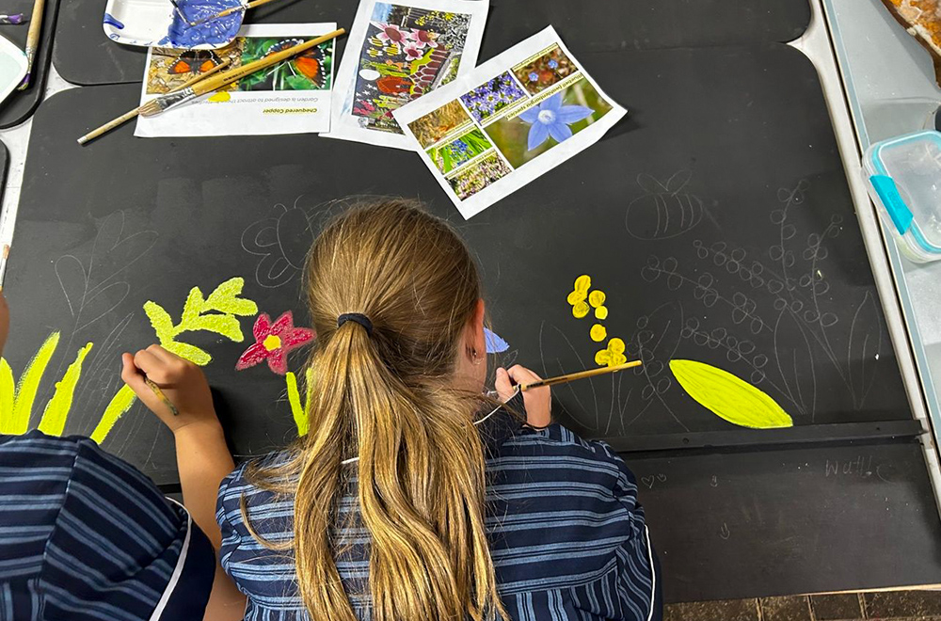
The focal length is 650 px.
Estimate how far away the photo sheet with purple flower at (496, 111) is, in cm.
101.0
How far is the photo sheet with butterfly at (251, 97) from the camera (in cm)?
104.4
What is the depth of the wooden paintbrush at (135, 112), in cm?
101.3
